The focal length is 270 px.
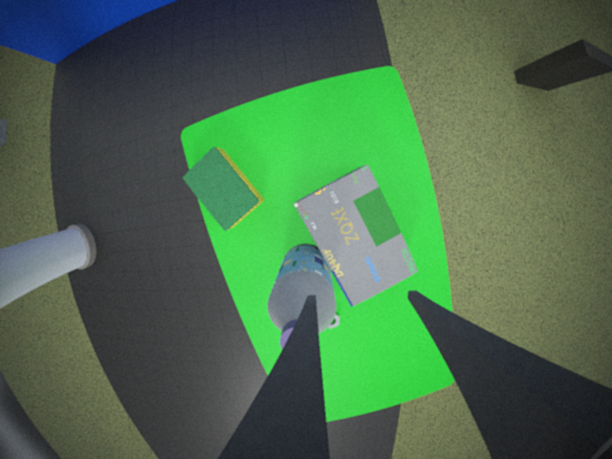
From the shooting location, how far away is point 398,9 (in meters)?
0.89

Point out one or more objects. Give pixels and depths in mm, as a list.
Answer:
- bottle (298,285): 247 mm
- box (357,235): 328 mm
- sponge (222,188): 348 mm

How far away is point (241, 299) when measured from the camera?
1.361ft

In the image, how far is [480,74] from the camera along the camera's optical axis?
3.054ft

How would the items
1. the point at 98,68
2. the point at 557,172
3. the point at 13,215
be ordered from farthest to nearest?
the point at 13,215, the point at 557,172, the point at 98,68

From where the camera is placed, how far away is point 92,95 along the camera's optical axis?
0.36 meters

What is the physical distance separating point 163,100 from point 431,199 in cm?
45.9

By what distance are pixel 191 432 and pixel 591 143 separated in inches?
93.76

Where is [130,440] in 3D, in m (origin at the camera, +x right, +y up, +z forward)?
(-1.514, -1.820, 1.449)

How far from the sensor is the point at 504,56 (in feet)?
2.95

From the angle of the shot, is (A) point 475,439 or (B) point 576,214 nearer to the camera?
(B) point 576,214

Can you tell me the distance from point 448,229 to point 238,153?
39.63 inches

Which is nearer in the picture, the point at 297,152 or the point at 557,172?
the point at 297,152

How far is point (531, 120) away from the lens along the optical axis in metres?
0.95

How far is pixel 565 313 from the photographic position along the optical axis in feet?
3.72

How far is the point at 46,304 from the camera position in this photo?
1.23 metres

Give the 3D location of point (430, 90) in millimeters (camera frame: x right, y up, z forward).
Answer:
(537, 599, 963)

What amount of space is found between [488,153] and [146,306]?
1360 mm
